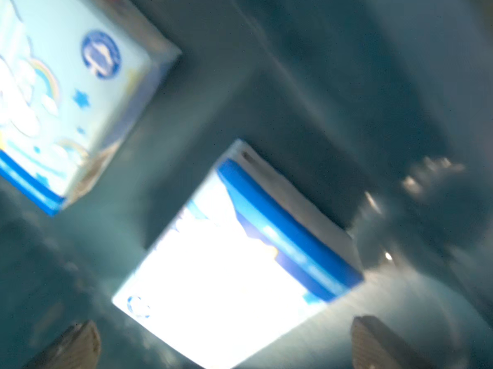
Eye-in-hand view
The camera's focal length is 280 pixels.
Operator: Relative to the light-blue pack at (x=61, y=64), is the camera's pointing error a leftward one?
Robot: no
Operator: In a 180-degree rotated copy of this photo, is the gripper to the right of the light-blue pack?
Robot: no
